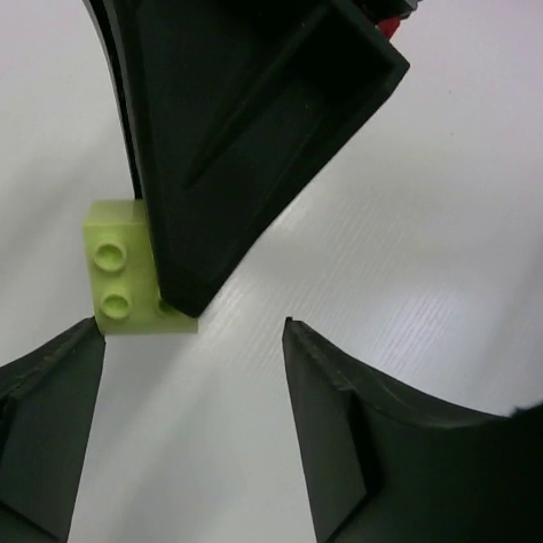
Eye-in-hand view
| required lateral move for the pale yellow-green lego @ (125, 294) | left |
